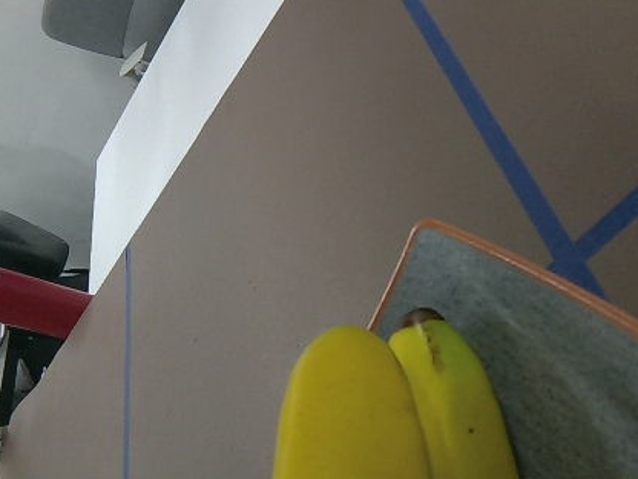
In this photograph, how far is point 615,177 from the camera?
0.276 metres

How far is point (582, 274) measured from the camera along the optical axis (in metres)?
0.275

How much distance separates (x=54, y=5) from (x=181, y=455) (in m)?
2.066

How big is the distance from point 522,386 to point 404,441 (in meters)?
0.082

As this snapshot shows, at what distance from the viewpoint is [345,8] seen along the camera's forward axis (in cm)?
50.9

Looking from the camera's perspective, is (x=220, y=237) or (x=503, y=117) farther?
(x=220, y=237)

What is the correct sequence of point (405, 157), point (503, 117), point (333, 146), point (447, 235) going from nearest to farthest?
point (447, 235)
point (503, 117)
point (405, 157)
point (333, 146)

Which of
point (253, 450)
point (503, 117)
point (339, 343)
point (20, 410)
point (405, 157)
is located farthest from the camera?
point (20, 410)

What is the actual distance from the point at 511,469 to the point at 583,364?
0.038 m

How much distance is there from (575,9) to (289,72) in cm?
27.0

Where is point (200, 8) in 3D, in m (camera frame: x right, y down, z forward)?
(-0.200, -0.388, 1.207)

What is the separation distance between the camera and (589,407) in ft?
0.655

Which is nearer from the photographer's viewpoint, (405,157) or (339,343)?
(339,343)

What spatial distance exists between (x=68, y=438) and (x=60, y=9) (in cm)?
185.4

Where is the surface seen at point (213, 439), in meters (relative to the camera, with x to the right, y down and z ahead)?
(-0.070, 0.133, 0.467)

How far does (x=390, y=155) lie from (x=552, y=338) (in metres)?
0.212

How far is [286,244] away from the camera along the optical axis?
0.471 meters

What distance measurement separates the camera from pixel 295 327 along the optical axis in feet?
1.410

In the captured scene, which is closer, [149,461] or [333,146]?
[333,146]

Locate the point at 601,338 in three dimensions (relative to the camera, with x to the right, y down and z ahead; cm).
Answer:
(7.6, 2.7, 19.3)

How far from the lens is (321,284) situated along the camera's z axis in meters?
0.422

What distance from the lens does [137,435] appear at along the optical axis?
0.577m

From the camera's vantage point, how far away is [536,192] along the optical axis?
307 millimetres
